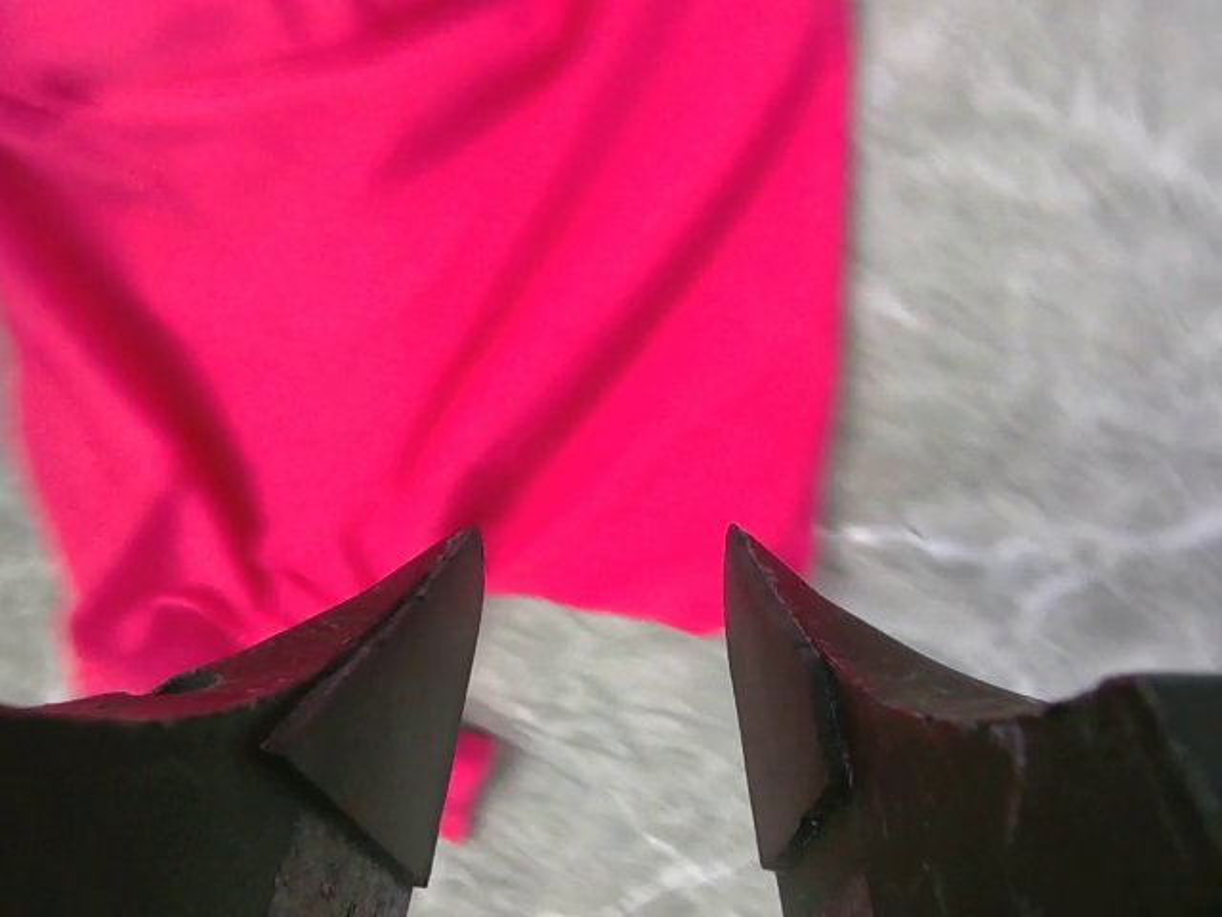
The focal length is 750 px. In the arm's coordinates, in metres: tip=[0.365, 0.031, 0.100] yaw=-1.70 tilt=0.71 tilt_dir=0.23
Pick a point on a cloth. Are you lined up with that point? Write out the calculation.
Cloth: pixel (440, 287)
Where the gripper would land, going straight down: (687, 459)
Offset right in the image ≈ -0.082 m
Offset up in the image ≈ 0.050 m
Image right, in the arm's axes = (cos(yaw), sin(yaw)) = (cos(-1.70), sin(-1.70)) = (-0.129, -0.992)
Image up, in the arm's axes = (-sin(yaw), cos(yaw)) = (0.992, -0.129)
Move = offset right · image right + offset up · image up = -0.082 · (-0.129, -0.992) + 0.050 · (0.992, -0.129) = (0.060, 0.075) m
New position = tip + move = (0.365, 0.031) + (0.060, 0.075) = (0.425, 0.106) m
Distance to move = √(0.060² + 0.075²) = 0.096 m
Lined up (within 0.02 m)? 0.096 ≥ 0.02, so no
